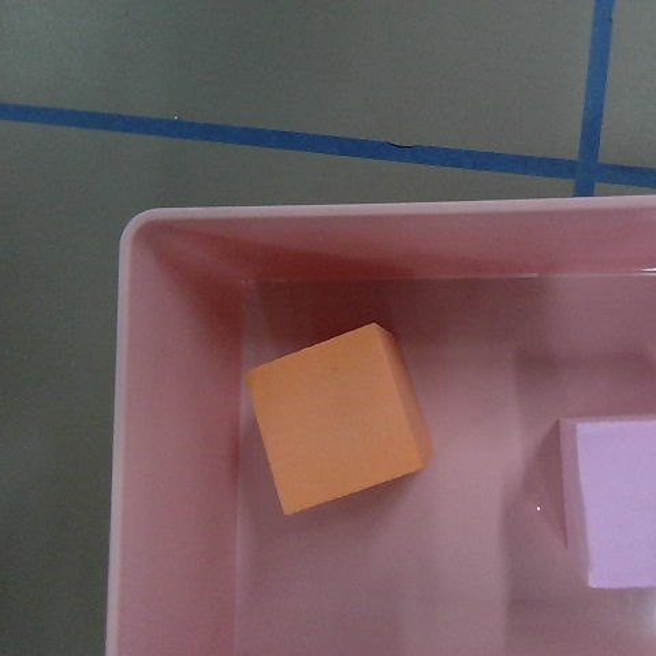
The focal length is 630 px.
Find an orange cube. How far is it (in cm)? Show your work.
Position in the image: (343, 431)
Endpoints: (313, 346), (361, 489)
Size in the image = sqrt((361 - 313)^2 + (489 - 346)^2) = 151 px
True size: about 6.3 cm
Depth = focal length * true size / size in the image = 630 * 6.3 / 151 = 26.3 cm
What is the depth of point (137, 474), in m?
0.245
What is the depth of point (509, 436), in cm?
31.2
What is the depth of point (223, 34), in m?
0.354
